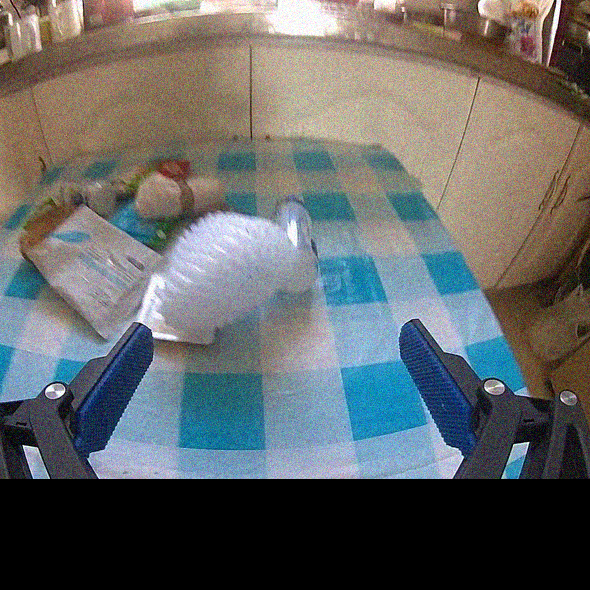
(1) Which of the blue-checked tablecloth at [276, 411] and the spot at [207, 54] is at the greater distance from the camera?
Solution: the spot at [207, 54]
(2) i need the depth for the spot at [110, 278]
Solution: about 22.7 cm
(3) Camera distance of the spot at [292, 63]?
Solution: about 40.2 cm
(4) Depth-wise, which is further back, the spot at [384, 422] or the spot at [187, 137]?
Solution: the spot at [187, 137]
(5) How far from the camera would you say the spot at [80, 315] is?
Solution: about 20.7 cm
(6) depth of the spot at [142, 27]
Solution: about 31.1 cm
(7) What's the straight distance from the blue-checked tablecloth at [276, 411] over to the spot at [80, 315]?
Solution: about 18.0 cm
